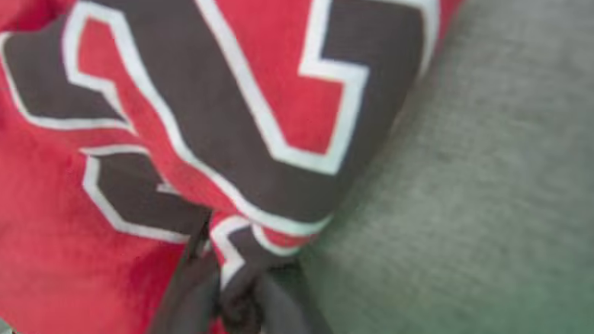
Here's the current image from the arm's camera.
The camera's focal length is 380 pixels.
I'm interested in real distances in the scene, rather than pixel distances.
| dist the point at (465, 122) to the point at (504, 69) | 1 cm |
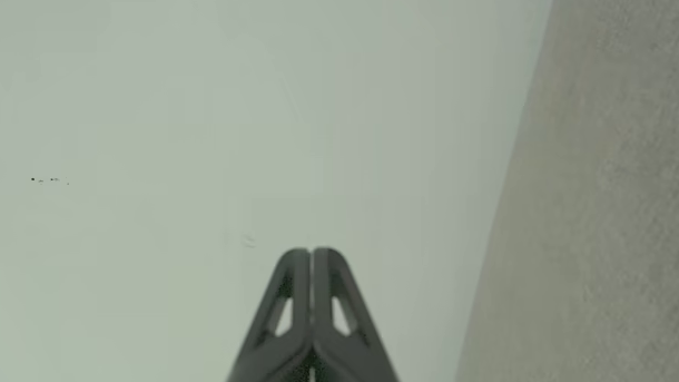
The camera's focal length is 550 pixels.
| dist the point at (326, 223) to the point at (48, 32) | 37 cm |
